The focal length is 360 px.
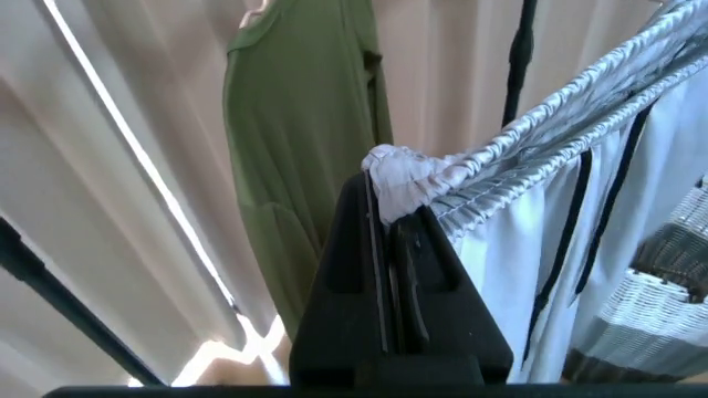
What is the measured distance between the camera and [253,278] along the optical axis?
2.912ft

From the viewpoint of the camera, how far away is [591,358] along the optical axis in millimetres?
799

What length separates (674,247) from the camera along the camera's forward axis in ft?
2.606

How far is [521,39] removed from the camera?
2.054ft
